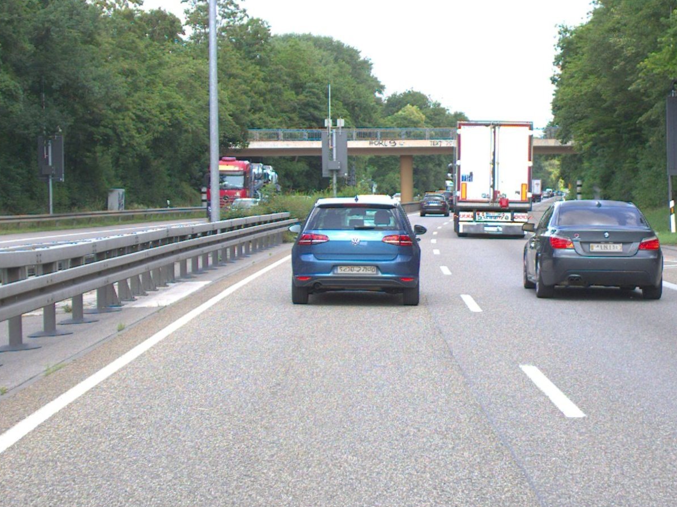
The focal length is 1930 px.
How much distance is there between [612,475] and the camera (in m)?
10.6

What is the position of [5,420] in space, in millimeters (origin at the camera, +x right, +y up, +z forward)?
(-2190, -1097, 12802)

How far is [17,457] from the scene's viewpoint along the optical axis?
1112 centimetres

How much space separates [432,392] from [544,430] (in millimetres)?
2368

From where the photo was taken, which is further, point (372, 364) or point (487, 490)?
point (372, 364)

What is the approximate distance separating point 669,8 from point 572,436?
192 ft

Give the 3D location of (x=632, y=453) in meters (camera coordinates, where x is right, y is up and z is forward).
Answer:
(1.75, -1.18, 11.52)

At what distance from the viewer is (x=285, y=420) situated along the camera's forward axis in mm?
12909

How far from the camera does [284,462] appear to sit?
11008mm

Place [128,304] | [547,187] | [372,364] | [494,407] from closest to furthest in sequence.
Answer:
[494,407], [372,364], [128,304], [547,187]

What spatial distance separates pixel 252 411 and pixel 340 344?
5893 mm

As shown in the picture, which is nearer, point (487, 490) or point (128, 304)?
point (487, 490)

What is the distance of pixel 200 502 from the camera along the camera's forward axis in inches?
375

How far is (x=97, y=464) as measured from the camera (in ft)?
35.6

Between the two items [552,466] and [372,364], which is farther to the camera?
[372,364]

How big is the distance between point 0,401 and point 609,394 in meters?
4.59

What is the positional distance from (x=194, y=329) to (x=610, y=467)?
10743 millimetres

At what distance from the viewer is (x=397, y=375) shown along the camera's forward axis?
16.3 metres

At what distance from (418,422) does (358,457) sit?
171 cm

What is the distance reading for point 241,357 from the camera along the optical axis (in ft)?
58.4

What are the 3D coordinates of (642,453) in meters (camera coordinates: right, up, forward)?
(1.81, -1.18, 11.51)

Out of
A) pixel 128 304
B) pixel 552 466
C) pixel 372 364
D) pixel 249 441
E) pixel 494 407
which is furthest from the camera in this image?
pixel 128 304

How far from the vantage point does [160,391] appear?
1471 centimetres
